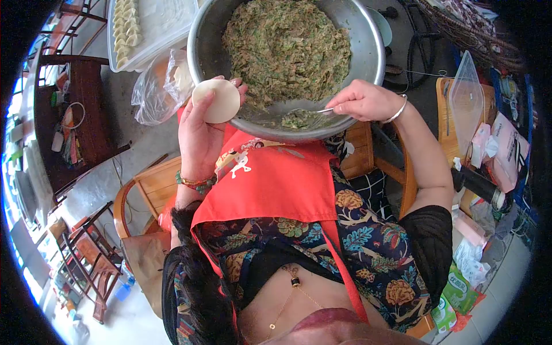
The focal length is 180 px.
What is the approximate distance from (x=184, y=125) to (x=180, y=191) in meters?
0.123

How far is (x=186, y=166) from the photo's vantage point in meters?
0.243

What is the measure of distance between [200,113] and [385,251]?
29.4 centimetres

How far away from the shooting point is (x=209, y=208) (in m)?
0.200

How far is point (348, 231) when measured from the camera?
0.184 meters

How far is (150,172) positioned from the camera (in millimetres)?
599

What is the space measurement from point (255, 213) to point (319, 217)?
0.074 m

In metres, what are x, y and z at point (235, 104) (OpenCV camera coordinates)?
(-0.059, -0.100, 0.252)

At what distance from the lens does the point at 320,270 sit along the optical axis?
15.7 centimetres

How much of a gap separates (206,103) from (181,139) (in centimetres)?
6.3

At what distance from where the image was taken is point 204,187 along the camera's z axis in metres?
0.276

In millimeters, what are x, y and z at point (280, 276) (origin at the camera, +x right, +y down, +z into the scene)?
(7, 113, 163)

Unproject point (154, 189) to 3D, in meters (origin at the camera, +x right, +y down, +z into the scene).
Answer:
(-0.558, 0.092, 0.684)

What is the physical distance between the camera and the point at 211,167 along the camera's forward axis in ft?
0.896

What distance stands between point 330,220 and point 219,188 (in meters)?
0.152

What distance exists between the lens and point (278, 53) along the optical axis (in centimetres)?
32.0

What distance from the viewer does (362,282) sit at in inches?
5.40
